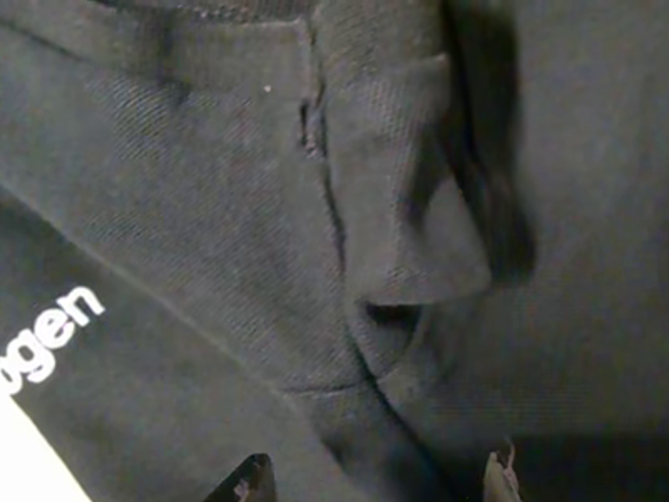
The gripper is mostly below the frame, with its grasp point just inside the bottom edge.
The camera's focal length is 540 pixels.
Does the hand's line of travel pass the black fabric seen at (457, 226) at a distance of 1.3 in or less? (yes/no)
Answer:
No.
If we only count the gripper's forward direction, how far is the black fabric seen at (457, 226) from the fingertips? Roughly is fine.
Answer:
1 in.
